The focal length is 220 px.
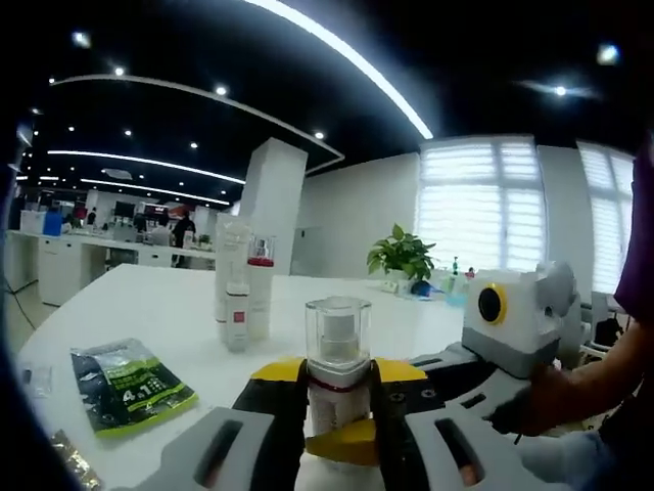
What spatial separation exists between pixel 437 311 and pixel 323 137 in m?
2.904

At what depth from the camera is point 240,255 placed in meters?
0.282

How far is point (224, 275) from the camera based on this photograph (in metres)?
0.265

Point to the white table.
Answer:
[143,307]

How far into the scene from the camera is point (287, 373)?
88mm

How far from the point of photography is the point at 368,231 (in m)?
2.821

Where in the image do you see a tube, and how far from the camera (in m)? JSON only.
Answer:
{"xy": [231, 256], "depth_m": 0.272}

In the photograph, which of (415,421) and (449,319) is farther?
(449,319)

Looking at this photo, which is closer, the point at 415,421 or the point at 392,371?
the point at 415,421

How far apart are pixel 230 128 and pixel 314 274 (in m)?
2.692

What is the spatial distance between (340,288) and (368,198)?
214.6 cm

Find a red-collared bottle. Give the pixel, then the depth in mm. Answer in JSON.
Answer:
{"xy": [261, 288], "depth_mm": 317}

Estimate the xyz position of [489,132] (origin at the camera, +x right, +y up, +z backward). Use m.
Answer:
(1.910, 1.561, -1.826)

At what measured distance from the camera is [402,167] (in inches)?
102.50

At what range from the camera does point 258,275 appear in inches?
12.26

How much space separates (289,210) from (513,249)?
2.774m

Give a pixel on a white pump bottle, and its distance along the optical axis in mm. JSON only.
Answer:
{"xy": [338, 353], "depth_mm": 96}

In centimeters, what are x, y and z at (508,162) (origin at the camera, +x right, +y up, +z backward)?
(197.2, 110.1, -169.7)

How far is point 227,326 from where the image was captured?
24.7 centimetres

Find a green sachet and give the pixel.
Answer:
(128,387)

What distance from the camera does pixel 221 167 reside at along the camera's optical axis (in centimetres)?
374.8

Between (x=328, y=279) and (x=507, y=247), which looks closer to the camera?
(x=328, y=279)

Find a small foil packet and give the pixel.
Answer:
[73, 458]
